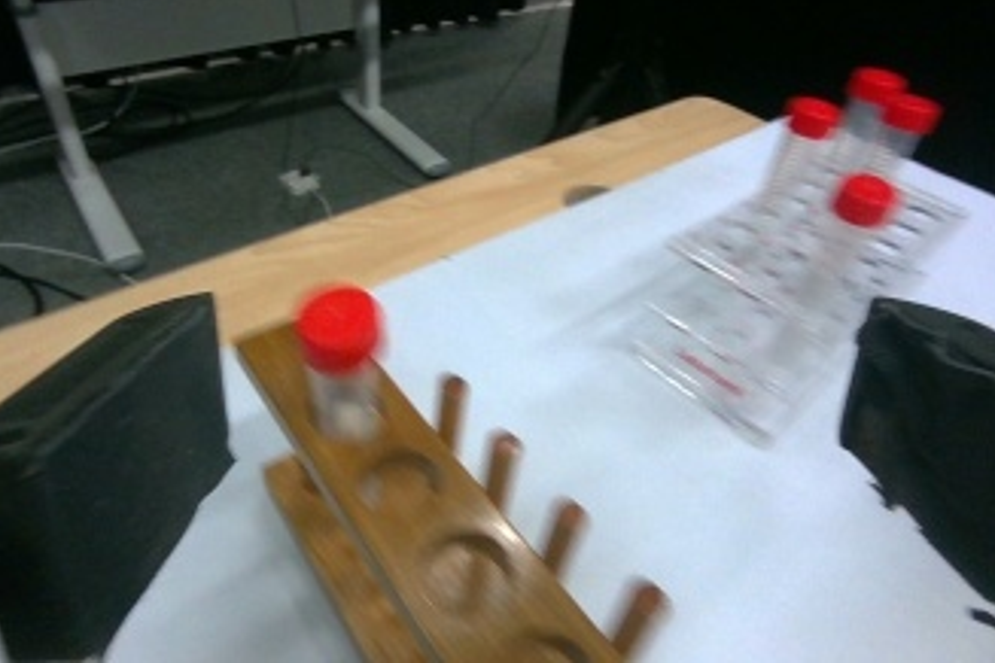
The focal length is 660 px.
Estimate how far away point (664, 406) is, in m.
0.321
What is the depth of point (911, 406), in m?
0.079
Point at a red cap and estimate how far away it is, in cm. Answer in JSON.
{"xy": [339, 320], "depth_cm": 15.7}
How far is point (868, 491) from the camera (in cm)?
29.2
